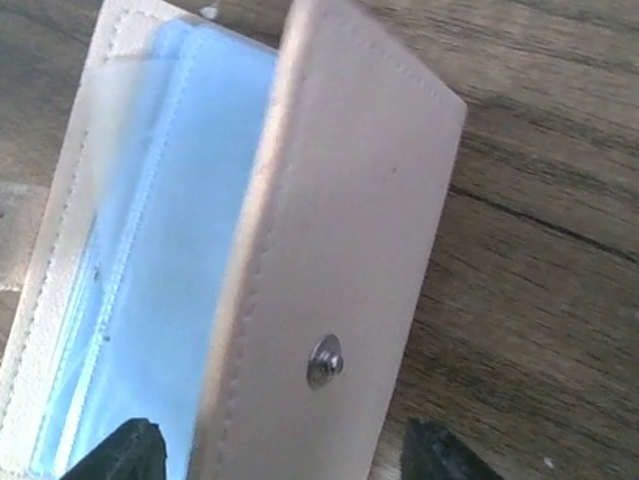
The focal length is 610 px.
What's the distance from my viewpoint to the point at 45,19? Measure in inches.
7.5
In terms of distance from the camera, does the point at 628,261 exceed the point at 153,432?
yep
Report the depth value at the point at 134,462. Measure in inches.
3.1
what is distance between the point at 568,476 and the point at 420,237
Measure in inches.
2.4
